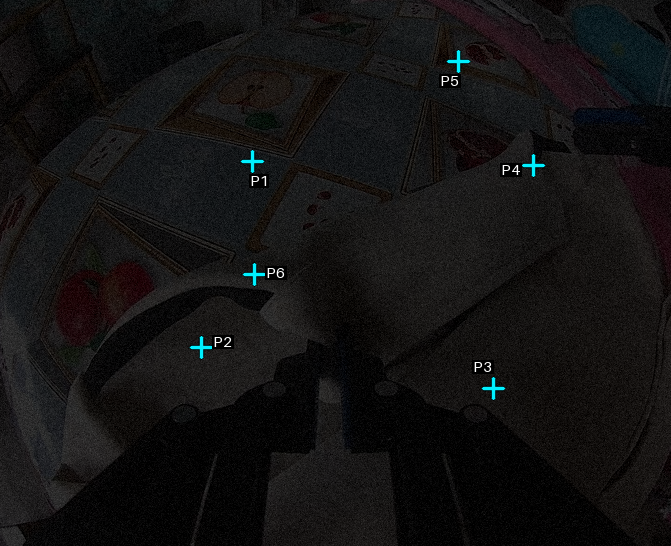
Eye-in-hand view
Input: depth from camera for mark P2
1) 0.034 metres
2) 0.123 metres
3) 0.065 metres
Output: 2
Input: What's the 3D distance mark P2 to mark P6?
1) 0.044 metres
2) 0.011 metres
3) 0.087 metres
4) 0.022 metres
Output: 1
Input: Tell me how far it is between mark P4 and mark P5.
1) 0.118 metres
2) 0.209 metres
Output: 2
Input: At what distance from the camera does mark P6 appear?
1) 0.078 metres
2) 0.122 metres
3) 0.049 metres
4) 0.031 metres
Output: 2
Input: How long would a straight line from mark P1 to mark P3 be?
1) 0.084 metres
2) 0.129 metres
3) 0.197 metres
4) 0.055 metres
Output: 3
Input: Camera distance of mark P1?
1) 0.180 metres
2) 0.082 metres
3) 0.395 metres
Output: 1
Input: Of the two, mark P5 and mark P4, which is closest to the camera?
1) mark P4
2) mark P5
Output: 1
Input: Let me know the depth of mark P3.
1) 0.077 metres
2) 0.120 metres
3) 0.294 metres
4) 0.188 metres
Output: 2
